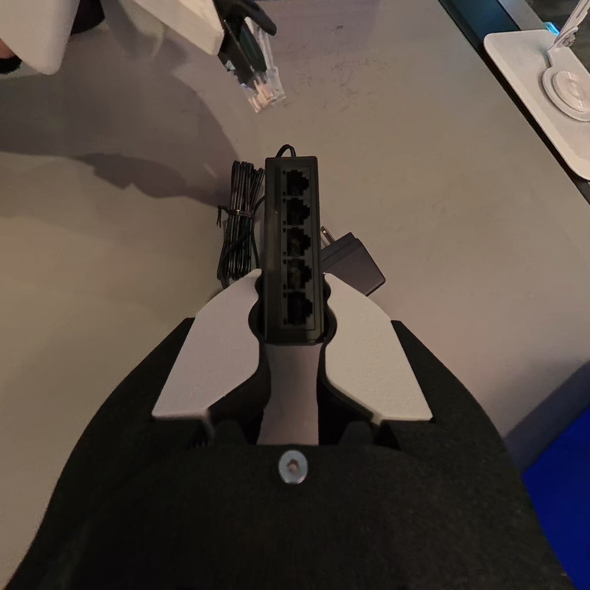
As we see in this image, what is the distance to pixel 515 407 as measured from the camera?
18.9 cm

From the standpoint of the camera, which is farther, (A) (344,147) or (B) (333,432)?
(A) (344,147)

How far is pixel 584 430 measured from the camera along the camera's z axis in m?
0.180

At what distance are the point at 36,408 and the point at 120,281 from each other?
0.076m

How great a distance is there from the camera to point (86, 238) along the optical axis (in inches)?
6.14

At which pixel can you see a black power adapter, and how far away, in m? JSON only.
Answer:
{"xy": [351, 261], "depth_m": 0.164}

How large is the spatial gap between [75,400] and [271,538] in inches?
5.85

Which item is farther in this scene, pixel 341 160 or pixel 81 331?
pixel 341 160

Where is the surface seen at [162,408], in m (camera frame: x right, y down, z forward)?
(-0.033, 0.028, 0.062)

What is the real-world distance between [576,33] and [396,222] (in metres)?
3.698

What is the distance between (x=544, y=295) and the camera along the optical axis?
0.225 meters

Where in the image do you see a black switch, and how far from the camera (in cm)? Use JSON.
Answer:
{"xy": [292, 242], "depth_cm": 10.8}

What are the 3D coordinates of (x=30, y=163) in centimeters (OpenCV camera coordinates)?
(-17.1, -8.5, 16.1)

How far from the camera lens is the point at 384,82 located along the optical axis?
0.256 meters

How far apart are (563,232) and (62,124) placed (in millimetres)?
447

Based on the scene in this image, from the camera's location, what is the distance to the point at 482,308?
207mm

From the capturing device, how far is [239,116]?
206 mm

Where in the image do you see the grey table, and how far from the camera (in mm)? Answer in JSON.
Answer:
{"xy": [96, 287], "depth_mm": 150}

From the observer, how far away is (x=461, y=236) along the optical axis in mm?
223

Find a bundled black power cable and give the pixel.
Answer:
[239, 223]
